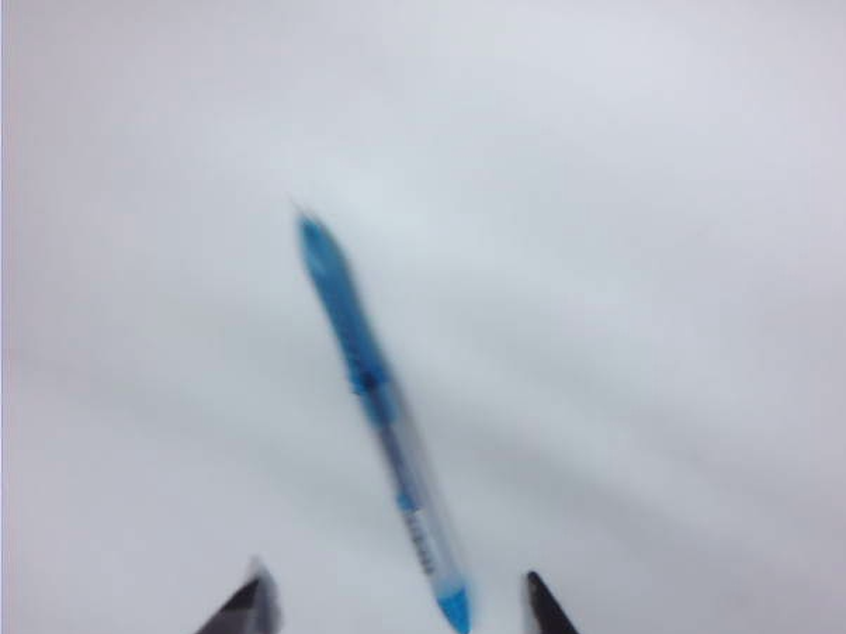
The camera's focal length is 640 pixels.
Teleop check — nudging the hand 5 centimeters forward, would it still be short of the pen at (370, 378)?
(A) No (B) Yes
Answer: B
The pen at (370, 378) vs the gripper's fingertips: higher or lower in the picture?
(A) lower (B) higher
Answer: B
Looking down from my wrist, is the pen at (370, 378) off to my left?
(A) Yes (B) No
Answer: A
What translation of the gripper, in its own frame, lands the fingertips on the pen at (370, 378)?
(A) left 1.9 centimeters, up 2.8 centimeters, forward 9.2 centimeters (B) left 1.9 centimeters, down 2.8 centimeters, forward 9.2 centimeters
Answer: B
